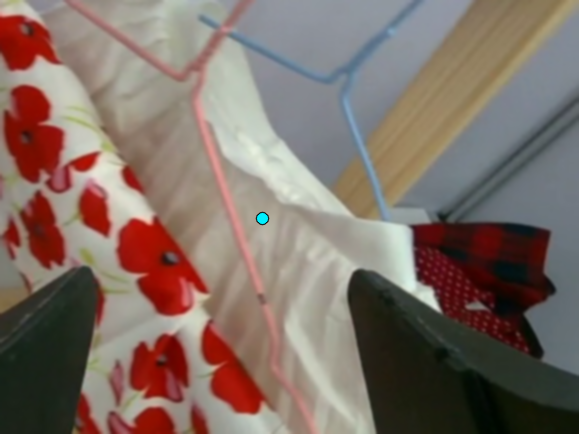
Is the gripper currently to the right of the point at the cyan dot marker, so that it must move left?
no
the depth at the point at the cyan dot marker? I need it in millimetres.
roughly 331 mm
